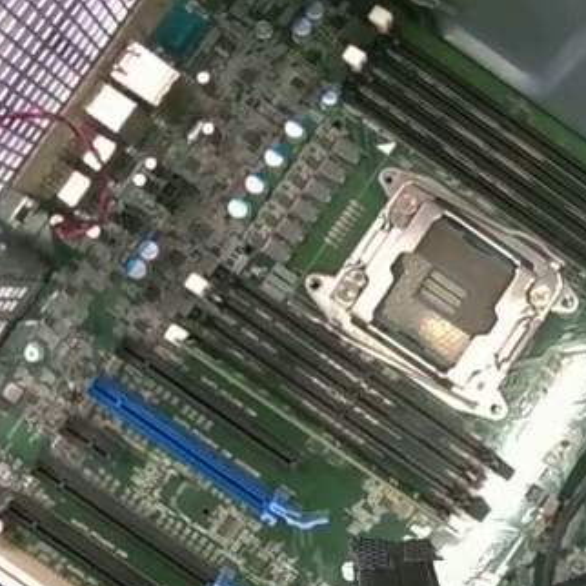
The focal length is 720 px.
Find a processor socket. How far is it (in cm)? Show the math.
Location: (443, 290)
Endpoints: (362, 240), (527, 344)
Span in the image = sqrt((527 - 362)^2 + (344 - 240)^2) = 195 px
Physical span: about 8.4 cm
Depth = focal length * physical span / span in the image = 720 * 8.4 / 195 = 31.0 cm
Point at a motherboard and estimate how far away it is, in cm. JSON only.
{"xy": [370, 303], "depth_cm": 30.5}
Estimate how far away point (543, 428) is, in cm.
31.4
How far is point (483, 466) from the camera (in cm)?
31.0
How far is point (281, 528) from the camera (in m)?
0.31
